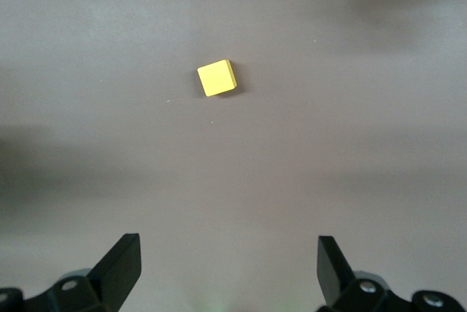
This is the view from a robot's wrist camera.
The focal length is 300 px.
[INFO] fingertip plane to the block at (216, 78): 13.8 in
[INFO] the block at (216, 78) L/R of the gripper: Left
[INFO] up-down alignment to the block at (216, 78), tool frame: Up: 4.3 in
